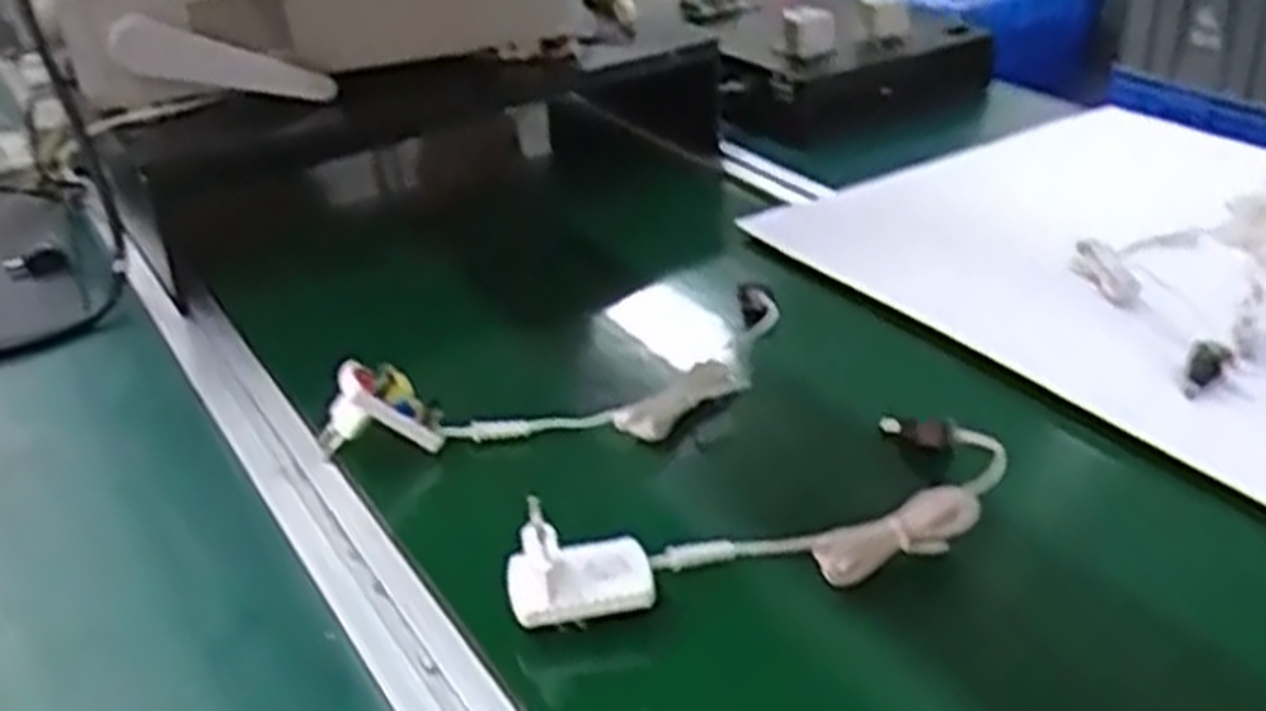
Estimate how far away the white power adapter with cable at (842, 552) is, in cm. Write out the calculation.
Edge pixels: (508, 562), (1003, 476)
True size ≈ 23.0 cm
Size in the image = √((1003 - 508)² + (562 - 476)²) = 502 px
Focal length ≈ 1200 px
Distance from the camera = focal length · true size / size in the image = 1200 · 23.0 / 502 = 55.0 cm
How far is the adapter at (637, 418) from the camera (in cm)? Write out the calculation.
Edge pixels: (317, 436), (747, 354)
True size ≈ 24.5 cm
Size in the image = √((747 - 317)² + (436 - 354)²) = 438 px
Distance from the camera = focal length · true size / size in the image = 1200 · 24.5 / 438 = 67.1 cm
